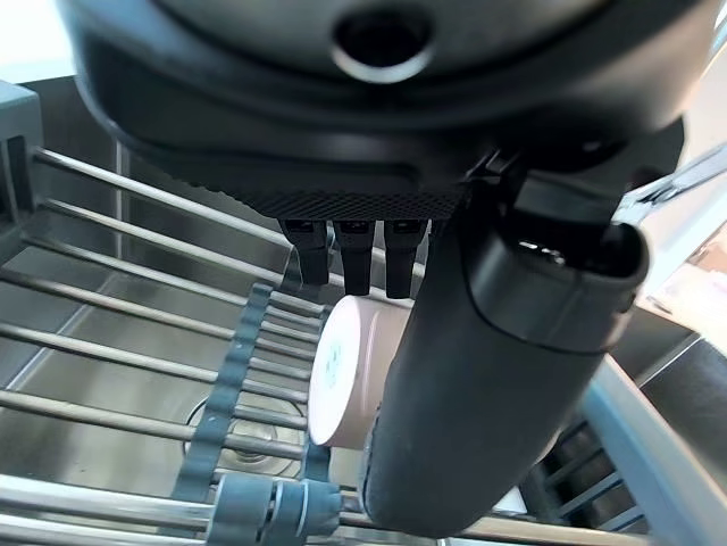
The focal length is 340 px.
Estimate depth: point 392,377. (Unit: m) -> approx. 0.080 m
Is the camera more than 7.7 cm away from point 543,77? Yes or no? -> no
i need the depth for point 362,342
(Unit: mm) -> approx. 136 mm
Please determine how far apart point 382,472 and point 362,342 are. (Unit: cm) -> approx. 5.6 cm
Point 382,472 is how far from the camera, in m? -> approx. 0.086 m
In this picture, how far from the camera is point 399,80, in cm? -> approx. 4.3 cm
